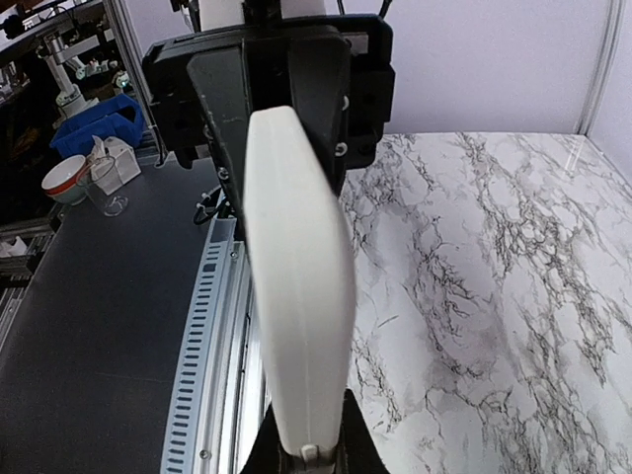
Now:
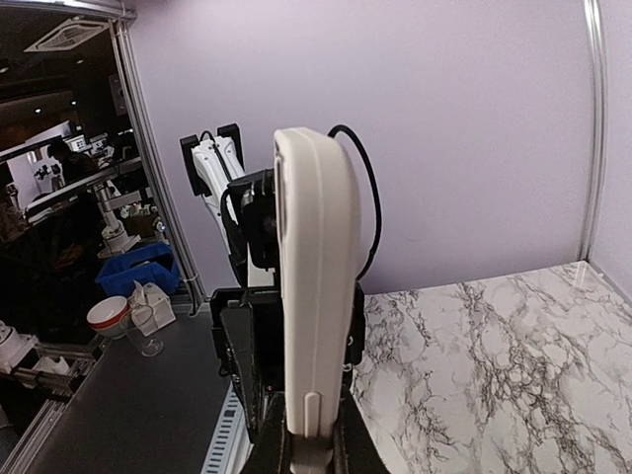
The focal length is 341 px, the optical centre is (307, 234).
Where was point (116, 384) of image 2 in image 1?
[77, 254]
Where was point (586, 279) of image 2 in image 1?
[587, 153]
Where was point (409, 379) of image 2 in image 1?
[415, 224]
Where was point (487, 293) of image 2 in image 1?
[489, 146]
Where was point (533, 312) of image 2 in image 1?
[539, 172]
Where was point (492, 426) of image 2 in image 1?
[510, 281]
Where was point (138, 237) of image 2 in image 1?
[96, 100]
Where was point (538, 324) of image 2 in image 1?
[545, 184]
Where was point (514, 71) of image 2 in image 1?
out of view
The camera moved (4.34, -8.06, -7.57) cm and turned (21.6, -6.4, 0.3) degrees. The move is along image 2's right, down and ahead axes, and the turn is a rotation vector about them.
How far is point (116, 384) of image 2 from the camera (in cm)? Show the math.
In image 1: (77, 254)
Lens distortion: too large to triangulate
Depth ≈ 59.7 cm
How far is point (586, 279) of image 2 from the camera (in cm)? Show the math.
In image 1: (587, 153)
Lens distortion: too large to triangulate
Depth ≈ 59.8 cm
